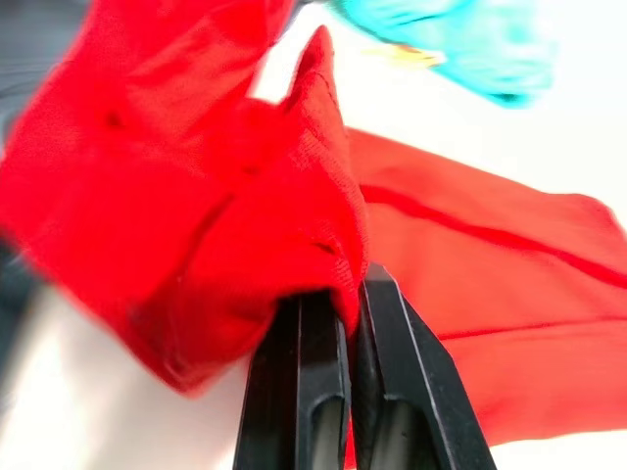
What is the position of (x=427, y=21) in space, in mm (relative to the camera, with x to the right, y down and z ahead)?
(133, -247, 445)

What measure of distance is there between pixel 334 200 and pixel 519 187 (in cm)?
28.6

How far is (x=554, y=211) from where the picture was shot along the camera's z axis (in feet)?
0.97

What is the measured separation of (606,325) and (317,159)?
24.0 centimetres

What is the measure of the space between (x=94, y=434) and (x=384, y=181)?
0.21m

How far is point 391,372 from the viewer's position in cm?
6.1

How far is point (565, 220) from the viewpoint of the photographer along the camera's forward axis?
29.3 centimetres

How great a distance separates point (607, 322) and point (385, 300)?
23.5cm

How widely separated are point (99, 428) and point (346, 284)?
110mm

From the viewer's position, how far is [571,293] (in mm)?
242

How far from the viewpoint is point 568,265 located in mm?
260

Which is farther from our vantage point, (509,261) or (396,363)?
(509,261)

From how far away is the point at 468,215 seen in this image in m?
0.26

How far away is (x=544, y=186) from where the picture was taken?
13.54 inches

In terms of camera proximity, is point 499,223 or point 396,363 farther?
point 499,223

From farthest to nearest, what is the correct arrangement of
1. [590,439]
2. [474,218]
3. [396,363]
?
[474,218]
[590,439]
[396,363]

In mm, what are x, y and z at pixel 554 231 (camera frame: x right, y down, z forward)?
(175, 0, 277)

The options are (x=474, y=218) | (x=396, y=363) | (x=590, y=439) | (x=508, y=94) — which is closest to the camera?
(x=396, y=363)

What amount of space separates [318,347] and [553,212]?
0.30m

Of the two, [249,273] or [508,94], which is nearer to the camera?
[249,273]

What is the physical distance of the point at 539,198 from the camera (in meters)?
0.30

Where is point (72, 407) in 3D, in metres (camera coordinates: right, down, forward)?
(-0.081, 0.059, 0.128)

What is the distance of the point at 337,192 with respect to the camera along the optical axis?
7.6 centimetres
